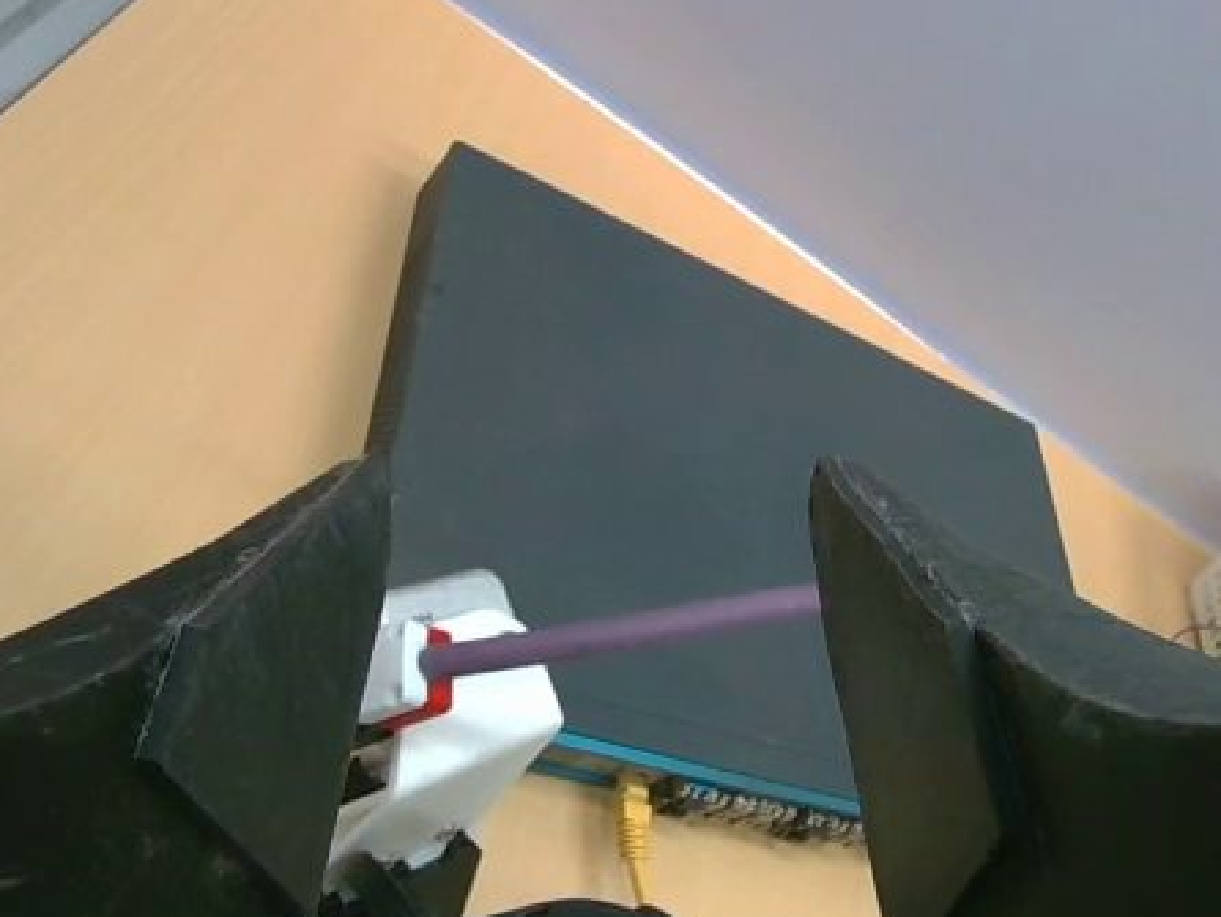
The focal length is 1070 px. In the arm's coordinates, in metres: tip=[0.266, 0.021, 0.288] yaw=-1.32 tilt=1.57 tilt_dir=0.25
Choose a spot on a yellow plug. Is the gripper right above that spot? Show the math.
Yellow plug: at (631, 795)
Spot straight below the gripper: (127, 888)
Gap right in the image: about 0.176 m
Gap up in the image: about 0.053 m
Image right, in the arm's axes = (cos(yaw), sin(yaw)) = (cos(-1.32), sin(-1.32)) = (0.248, -0.969)
Image up, in the arm's axes = (-sin(yaw), cos(yaw)) = (0.969, 0.248)
Move = gap right * image right + gap up * image up = 0.176 * (0.248, -0.969) + 0.053 * (0.969, 0.248) = (0.095, -0.157) m
Goal = tip + move = (0.266, 0.021) + (0.095, -0.157) = (0.361, -0.136) m
Length of the move = sqrt(0.095^2 + (-0.157)^2) = 0.184 m
Lined up (within 0.02 m)? 0.184 >= 0.02, so no
